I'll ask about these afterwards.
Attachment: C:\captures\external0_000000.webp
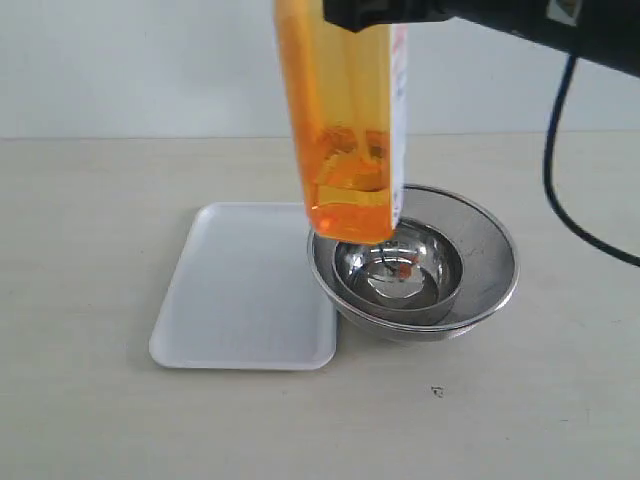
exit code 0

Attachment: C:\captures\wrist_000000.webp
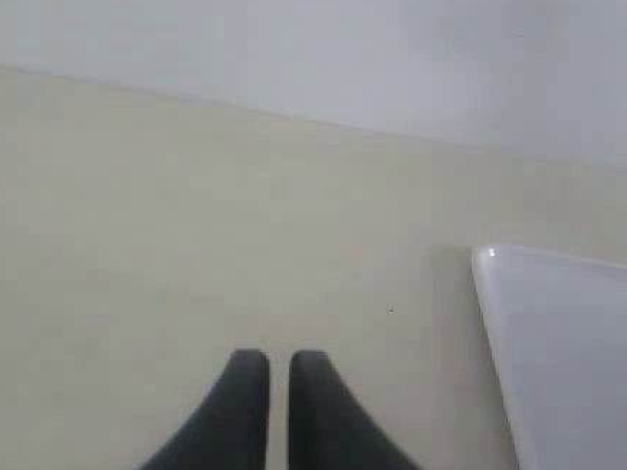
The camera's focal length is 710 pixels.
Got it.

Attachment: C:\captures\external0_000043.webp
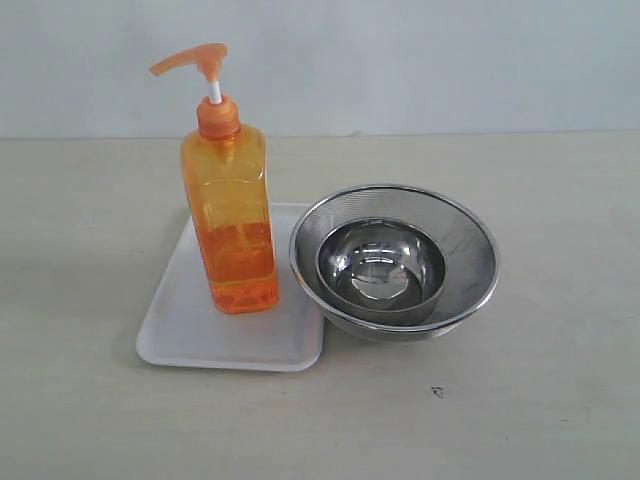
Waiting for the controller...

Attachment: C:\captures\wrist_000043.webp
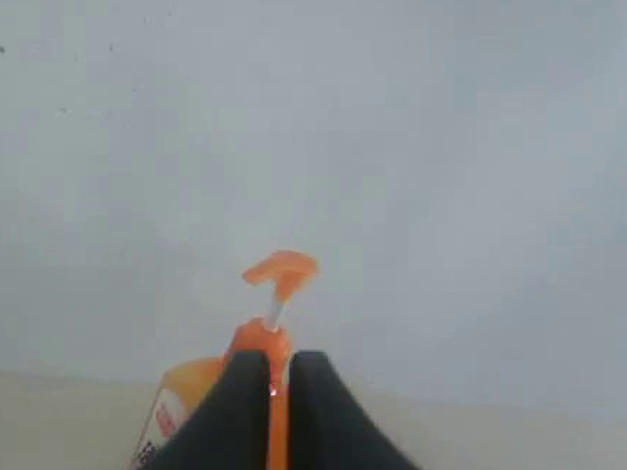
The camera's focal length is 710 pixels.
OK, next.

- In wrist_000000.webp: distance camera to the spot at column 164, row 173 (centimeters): 52
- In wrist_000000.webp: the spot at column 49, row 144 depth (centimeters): 52
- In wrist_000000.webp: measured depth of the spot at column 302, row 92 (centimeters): 60
